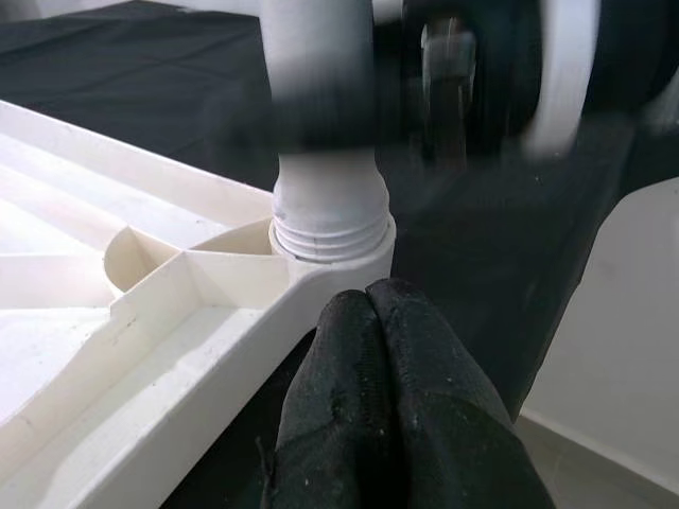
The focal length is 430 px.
measured depth of the socket at [371, 263]: 18.7 centimetres.
viewer distance to the surface at [194, 216]: 25.0 centimetres.
the surface at [303, 428] vs the surface at [357, 224] nearer camera: The surface at [303, 428].
estimated depth of the surface at [355, 304]: 8.2 centimetres.
farther one between the surface at [49, 102] and the surface at [209, 485]: The surface at [49, 102].
viewer distance to the surface at [411, 338]: 6.9 centimetres.
